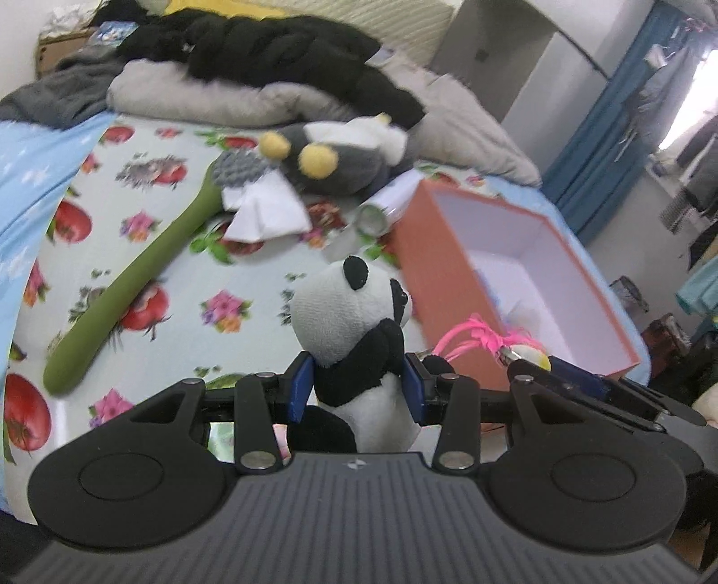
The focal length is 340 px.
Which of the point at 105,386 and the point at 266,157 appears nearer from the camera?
the point at 105,386

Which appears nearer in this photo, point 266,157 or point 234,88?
point 266,157

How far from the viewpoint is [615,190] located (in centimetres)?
178.7

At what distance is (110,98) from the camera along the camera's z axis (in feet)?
1.649

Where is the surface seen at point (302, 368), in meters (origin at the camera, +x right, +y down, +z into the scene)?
(-0.020, 0.031, 0.121)

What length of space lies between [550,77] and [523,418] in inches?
91.07

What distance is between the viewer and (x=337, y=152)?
1.543ft

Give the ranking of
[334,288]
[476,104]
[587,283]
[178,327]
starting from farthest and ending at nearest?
[476,104], [587,283], [178,327], [334,288]

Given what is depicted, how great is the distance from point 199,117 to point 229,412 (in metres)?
0.679

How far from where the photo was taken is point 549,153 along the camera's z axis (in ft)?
6.869

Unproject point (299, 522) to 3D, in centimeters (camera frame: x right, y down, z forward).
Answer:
(-0.9, 3.8, 4.3)

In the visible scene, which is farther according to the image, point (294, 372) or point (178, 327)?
point (178, 327)

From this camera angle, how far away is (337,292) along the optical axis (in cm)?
13.9

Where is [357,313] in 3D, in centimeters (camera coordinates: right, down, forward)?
(0.0, 1.2, 13.6)

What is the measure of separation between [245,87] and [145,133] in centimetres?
25.9

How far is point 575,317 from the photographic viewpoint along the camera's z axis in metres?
0.505

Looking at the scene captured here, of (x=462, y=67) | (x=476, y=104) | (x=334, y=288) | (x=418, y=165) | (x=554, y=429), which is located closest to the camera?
(x=554, y=429)

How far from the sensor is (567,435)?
5.9cm

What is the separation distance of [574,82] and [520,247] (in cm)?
194.6

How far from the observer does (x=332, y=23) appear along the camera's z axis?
0.802 metres

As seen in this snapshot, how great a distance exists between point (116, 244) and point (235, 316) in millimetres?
194

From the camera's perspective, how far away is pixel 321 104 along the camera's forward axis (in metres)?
0.646

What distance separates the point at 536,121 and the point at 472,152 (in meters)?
1.487
